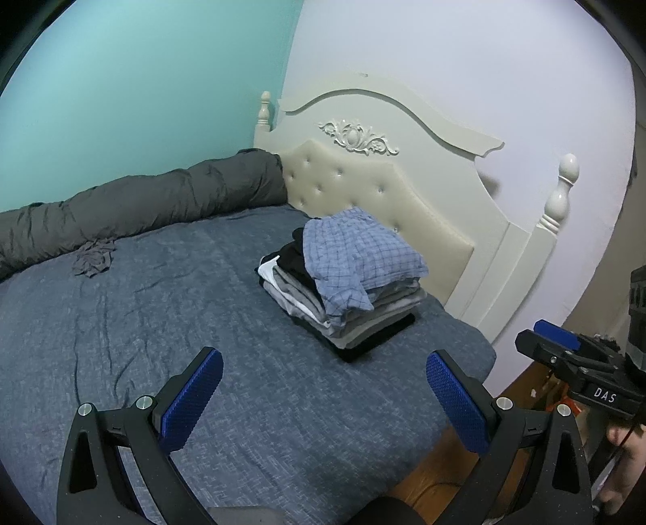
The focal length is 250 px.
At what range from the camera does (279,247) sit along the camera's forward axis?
2.826ft

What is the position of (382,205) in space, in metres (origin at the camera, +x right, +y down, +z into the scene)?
(0.187, -0.233, 0.757)

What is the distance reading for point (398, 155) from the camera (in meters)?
0.67

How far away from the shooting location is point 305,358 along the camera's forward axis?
51.7 cm

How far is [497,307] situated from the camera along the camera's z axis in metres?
0.57

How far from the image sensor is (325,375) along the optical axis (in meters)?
0.48

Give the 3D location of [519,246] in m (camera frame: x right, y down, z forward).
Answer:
(0.490, -0.080, 0.486)

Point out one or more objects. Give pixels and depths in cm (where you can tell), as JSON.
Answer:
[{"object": "small crumpled grey garment", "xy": [94, 261]}, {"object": "dark grey rolled duvet", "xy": [133, 206], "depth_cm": 74.6}, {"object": "cream tufted headboard", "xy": [404, 190], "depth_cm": 68.7}, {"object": "blue checked shirt", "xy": [359, 259], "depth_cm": 39.4}, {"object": "bed", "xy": [162, 323], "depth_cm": 51.7}]

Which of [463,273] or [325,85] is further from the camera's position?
[325,85]

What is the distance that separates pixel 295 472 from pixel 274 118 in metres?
1.49

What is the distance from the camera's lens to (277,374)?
0.48 m

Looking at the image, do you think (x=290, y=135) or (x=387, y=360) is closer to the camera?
(x=387, y=360)

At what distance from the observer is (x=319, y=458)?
1.085 feet

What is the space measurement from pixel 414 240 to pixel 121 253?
99.0 centimetres

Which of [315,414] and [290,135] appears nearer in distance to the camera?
[315,414]

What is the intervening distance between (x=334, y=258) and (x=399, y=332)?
1.007 feet

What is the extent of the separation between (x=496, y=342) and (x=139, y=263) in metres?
1.20

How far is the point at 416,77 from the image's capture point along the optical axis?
0.59 metres
